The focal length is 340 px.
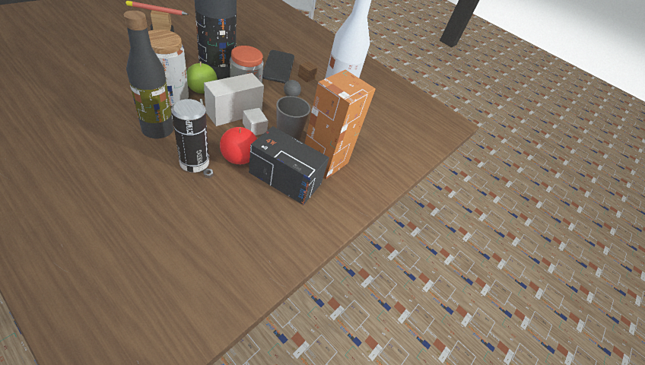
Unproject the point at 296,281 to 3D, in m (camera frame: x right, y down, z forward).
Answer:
(-0.042, 0.158, 0.543)

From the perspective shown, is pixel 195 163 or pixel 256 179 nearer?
pixel 195 163

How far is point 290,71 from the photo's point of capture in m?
0.922

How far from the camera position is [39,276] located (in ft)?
1.549

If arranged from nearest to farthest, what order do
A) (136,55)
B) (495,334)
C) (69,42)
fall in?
(136,55), (69,42), (495,334)

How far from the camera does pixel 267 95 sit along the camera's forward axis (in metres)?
0.846

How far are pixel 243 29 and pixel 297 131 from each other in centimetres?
53.1

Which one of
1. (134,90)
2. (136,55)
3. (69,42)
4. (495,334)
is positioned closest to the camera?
(136,55)

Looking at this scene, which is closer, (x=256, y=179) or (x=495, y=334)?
(x=256, y=179)

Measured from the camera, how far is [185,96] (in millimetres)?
753

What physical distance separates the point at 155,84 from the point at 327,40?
0.656m

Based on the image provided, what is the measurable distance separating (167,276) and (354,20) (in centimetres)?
57.6

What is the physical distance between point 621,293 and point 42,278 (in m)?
2.532

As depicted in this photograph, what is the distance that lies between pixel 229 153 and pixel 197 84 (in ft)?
0.752

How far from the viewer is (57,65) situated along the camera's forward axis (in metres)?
0.762

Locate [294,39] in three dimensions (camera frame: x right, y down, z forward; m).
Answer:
(-0.087, -0.447, 1.063)

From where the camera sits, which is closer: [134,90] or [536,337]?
[134,90]

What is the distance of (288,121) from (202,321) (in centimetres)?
38.3

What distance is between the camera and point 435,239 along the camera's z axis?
1.871 metres

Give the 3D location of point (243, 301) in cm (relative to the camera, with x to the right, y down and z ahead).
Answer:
(-11.8, 17.7, 50.6)

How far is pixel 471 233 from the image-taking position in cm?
195.8

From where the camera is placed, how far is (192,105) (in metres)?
0.565

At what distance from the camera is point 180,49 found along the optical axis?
0.682 metres
